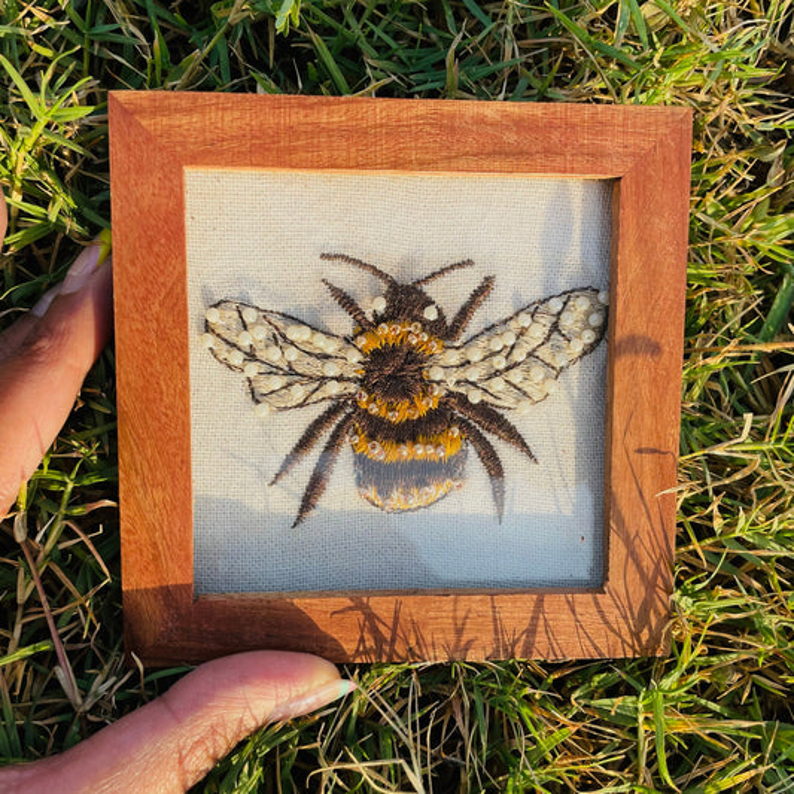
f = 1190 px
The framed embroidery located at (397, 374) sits 29.5cm from the camera.
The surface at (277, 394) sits 29.4cm from the camera.
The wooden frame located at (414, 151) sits 28.5cm from the camera.
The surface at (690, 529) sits 31.1cm from the camera.
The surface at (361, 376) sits 29.5cm from the camera.
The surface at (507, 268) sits 29.6cm from the camera.
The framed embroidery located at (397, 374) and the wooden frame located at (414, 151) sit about 5.4cm from each other.
